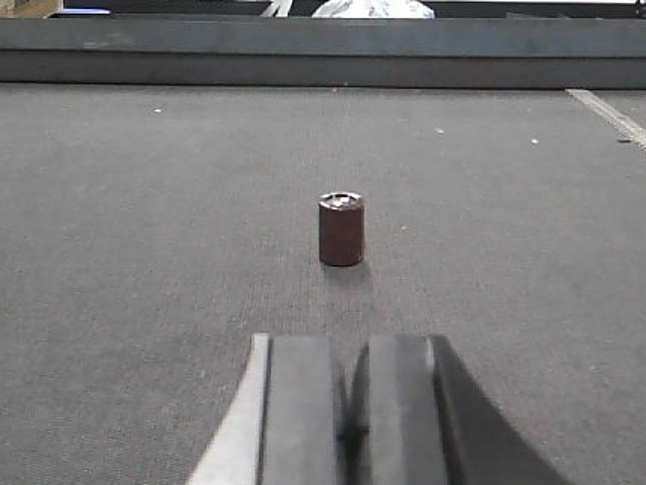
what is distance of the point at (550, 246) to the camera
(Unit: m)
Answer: ~0.519 meters
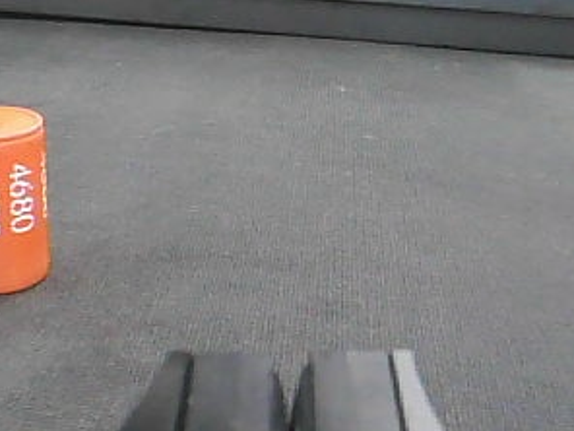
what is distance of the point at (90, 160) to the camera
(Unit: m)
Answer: ~0.600 meters
